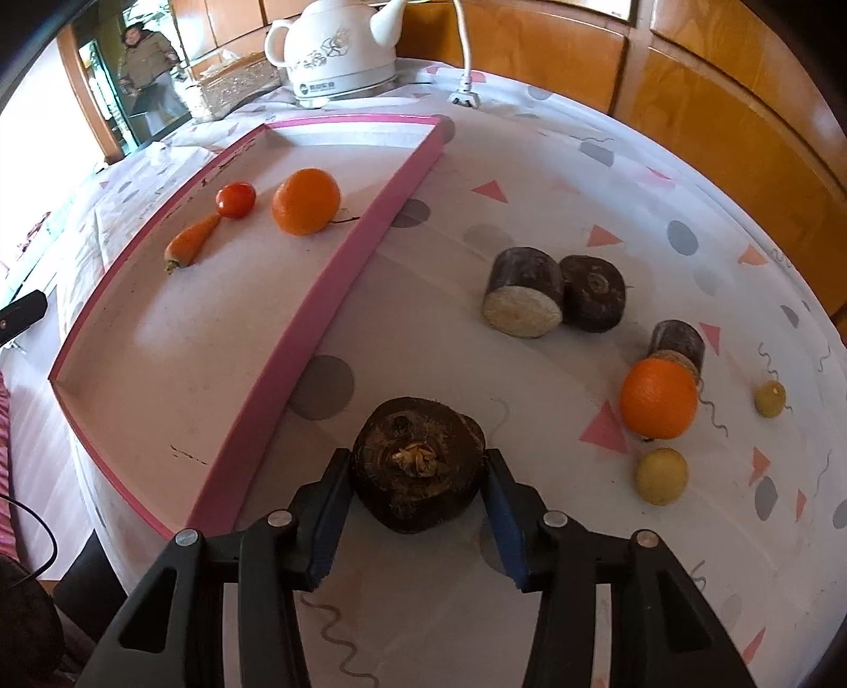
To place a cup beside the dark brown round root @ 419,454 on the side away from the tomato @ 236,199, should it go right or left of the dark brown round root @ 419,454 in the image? right
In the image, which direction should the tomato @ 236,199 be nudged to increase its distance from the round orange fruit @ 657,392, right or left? left
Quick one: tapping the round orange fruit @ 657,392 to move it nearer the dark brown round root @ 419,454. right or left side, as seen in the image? right
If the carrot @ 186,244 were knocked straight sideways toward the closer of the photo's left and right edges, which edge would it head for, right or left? left
